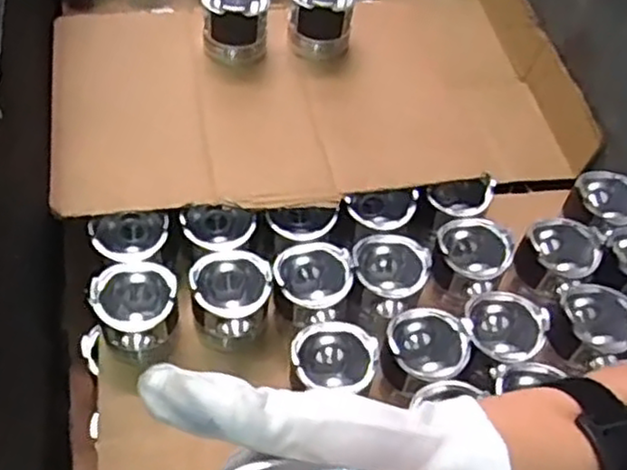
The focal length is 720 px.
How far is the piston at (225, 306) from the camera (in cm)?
76.2
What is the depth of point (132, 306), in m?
0.71
